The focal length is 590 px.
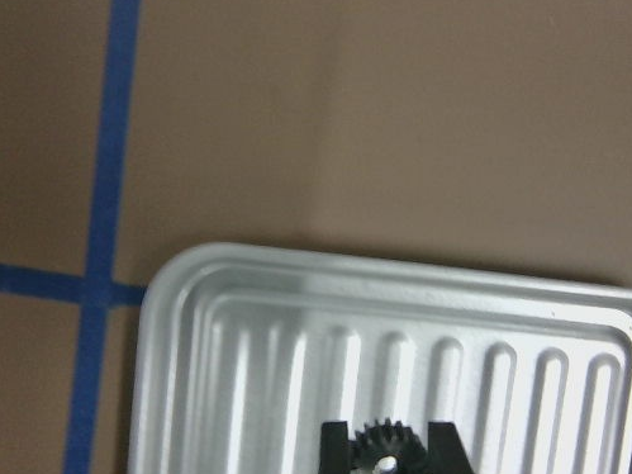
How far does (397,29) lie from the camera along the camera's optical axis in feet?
0.703

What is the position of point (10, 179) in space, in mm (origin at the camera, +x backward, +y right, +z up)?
(-214, -108, 20)

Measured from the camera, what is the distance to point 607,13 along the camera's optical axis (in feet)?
0.709

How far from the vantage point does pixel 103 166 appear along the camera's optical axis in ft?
0.705

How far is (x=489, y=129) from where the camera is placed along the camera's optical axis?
0.217 meters

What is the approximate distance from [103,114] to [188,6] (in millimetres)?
49

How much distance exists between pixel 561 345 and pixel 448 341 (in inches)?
1.73

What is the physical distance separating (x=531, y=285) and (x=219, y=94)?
133 mm

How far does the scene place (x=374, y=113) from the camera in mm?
216

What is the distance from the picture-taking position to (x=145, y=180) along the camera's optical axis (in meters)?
0.215

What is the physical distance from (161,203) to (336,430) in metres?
0.109

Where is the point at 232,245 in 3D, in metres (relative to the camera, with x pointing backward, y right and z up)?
(-0.212, -0.030, -0.003)

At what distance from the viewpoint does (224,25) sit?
0.698 ft

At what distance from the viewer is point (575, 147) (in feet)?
0.716

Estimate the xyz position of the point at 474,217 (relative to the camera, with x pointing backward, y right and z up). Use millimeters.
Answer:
(-219, 59, 7)

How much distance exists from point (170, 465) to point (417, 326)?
0.347 ft

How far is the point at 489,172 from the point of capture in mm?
218

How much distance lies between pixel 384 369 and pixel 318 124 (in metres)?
0.094
